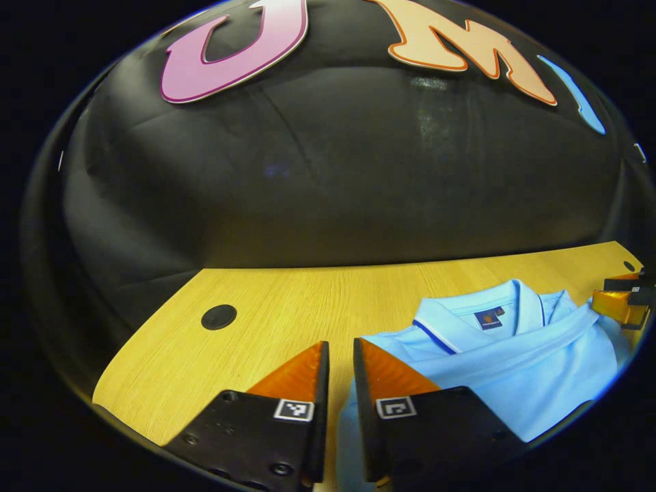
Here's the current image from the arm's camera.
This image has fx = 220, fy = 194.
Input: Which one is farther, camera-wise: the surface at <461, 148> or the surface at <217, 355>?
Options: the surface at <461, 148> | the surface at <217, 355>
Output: the surface at <461, 148>
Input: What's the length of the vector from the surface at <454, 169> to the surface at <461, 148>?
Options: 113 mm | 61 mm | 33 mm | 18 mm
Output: 33 mm
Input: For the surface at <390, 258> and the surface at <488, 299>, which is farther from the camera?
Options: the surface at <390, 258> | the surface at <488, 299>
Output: the surface at <390, 258>
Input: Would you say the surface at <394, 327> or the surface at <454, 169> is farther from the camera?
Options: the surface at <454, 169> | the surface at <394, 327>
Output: the surface at <454, 169>
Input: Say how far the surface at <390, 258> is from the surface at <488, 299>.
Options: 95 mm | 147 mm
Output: 147 mm
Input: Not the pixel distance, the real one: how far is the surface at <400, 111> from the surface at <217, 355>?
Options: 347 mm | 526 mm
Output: 347 mm
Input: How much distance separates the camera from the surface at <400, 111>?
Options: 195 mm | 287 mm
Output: 195 mm
